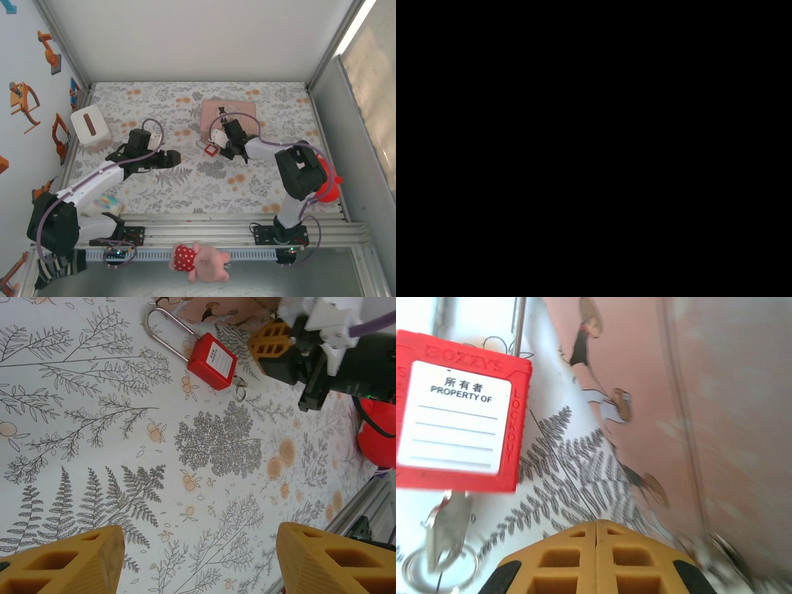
Q1. Does the direction the gripper faces take it within 2.3 cm of the key located at [239, 383]? Write 1 for yes and 0 for no.
A1. 0

Q2. If the gripper moves 40 cm in the direction it points, is it still short of the key located at [239, 383], or not? Write 1 for yes and 0 for no.
A2. 0

